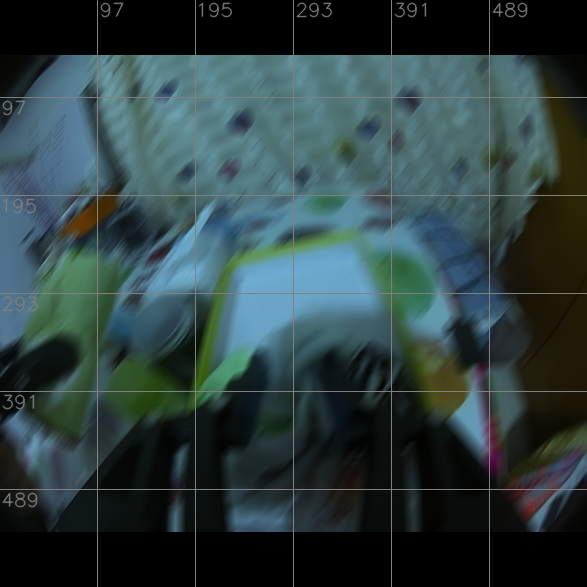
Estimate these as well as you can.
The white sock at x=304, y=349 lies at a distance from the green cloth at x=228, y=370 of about 79 millimetres.
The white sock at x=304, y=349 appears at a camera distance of 121 millimetres.
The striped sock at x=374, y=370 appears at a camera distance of 126 millimetres.
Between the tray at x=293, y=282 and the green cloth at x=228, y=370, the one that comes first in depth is the green cloth.
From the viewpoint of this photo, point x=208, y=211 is 268 millimetres away.
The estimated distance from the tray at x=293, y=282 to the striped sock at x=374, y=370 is 146 millimetres.
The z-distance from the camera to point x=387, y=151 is 441 millimetres.
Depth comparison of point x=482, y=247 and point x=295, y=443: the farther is point x=482, y=247.
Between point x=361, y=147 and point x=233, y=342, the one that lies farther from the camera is point x=361, y=147.
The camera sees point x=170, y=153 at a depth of 467 millimetres.
